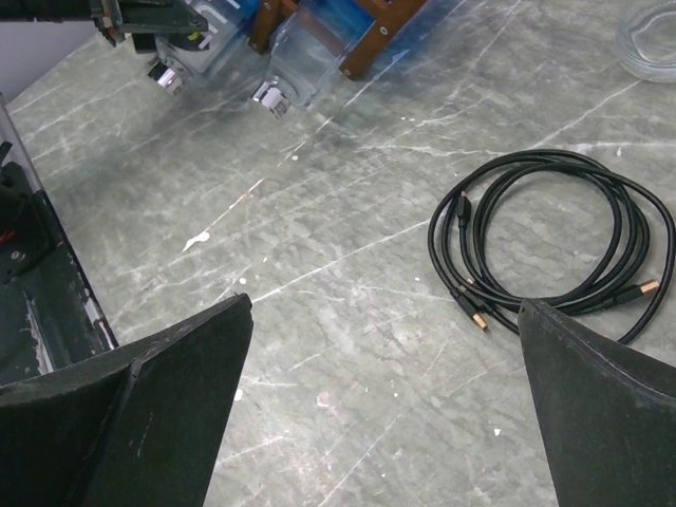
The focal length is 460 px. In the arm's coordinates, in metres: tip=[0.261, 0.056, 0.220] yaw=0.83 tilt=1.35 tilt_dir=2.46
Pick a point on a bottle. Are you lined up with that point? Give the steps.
Bottle: at (321, 32)
Going straight down, the gripper lands at: (472, 404)
Error right in the image ≈ -0.103 m
Error up in the image ≈ 0.322 m
Image right, in the arm's axes = (cos(yaw), sin(yaw)) = (cos(0.83), sin(0.83)) = (0.675, 0.738)
Image up, in the arm's axes = (-sin(yaw), cos(yaw)) = (-0.738, 0.675)
Move = error right × image right + error up × image up = -0.103 × (0.675, 0.738) + 0.322 × (-0.738, 0.675) = (-0.307, 0.141) m
New position = tip + move = (0.261, 0.056) + (-0.307, 0.141) = (-0.046, 0.197) m
Length of the move = √((-0.307)² + 0.141²) = 0.338 m
Lined up (within 0.02 m)? 0.338 ≥ 0.02, so no
